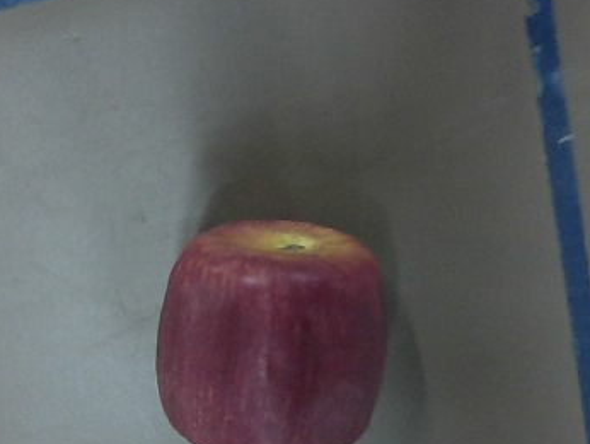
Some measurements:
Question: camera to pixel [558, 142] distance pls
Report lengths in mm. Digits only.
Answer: 284

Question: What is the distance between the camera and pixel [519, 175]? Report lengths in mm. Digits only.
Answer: 286

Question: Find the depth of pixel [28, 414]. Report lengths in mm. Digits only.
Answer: 300

